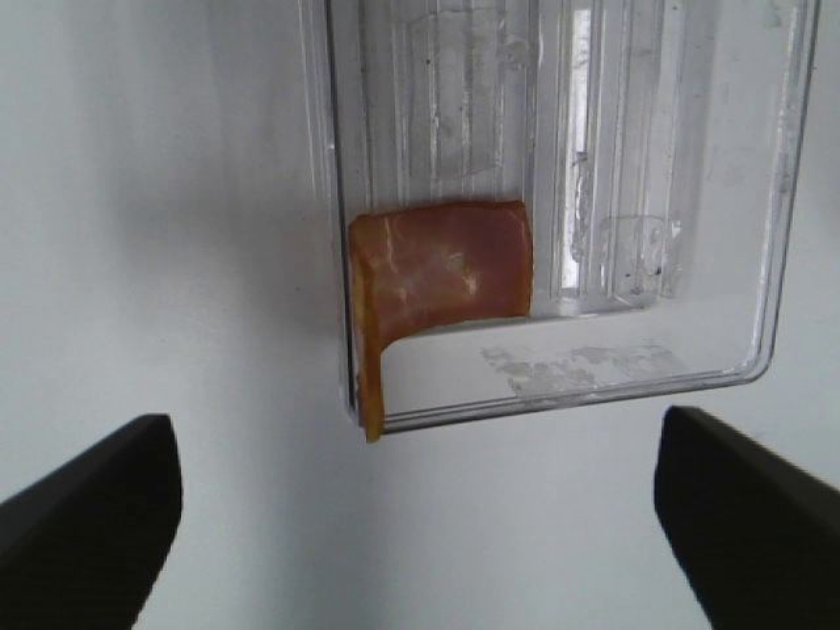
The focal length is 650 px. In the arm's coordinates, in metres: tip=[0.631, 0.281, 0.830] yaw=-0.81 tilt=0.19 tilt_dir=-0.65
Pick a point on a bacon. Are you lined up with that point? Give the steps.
Bacon: pixel (450, 263)
Spot straight below the gripper: (393, 387)
Offset right in the image: about 0.031 m
Offset up in the image: about 0.006 m
Image right, in the arm's axes = (cos(yaw), sin(yaw)) = (cos(-0.81), sin(-0.81)) = (0.689, -0.724)
Image up, in the arm's axes = (-sin(yaw), cos(yaw)) = (0.724, 0.689)
Move = offset right * image right + offset up * image up = 0.031 * (0.689, -0.724) + 0.006 * (0.724, 0.689) = (0.026, -0.018) m
New position = tip + move = (0.631, 0.281) + (0.026, -0.018) = (0.657, 0.263) m
Distance to move = sqrt(0.026^2 + (-0.018)^2) = 0.032 m
Lined up (within 0.02 m)? 0.032 >= 0.02, so no
